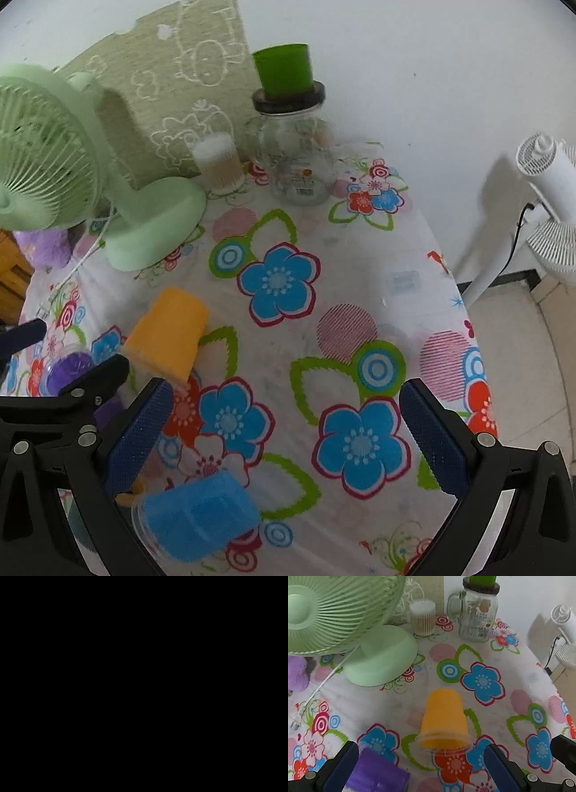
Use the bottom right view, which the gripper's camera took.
Estimate the orange cup located at (444,719)'s real width, not how big it looks in the image. (in inches) Number only.
2.3
How much length does the orange cup located at (444,719) have? (in inches) Number only.
3.6
What distance separates the green desk fan located at (316,597) from the camera? (in inches) Number only.
3.6
